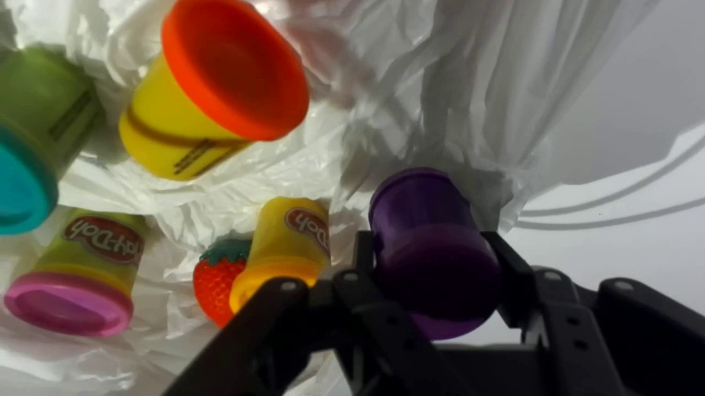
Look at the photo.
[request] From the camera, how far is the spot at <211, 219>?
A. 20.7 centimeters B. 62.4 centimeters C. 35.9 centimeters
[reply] A
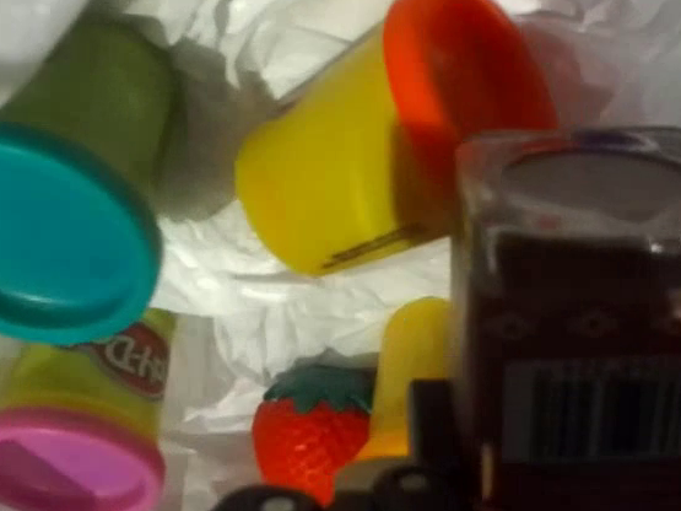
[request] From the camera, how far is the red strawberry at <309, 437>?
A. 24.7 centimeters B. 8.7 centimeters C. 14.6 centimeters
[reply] A
